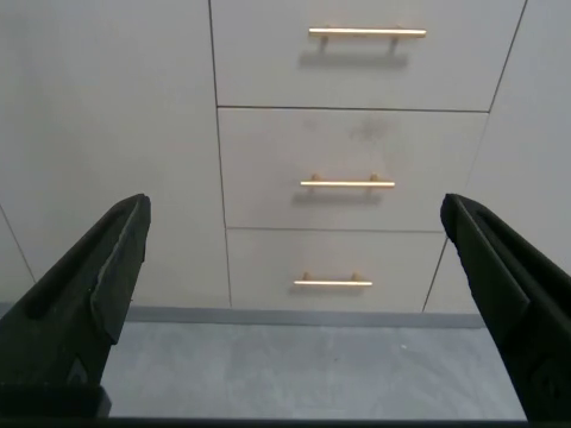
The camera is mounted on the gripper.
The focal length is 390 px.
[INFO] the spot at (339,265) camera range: 722 millimetres
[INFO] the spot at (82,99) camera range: 549 millimetres
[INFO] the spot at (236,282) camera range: 751 millimetres
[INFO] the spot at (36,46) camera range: 508 millimetres
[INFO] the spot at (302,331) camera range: 862 millimetres
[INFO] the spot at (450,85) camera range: 546 millimetres
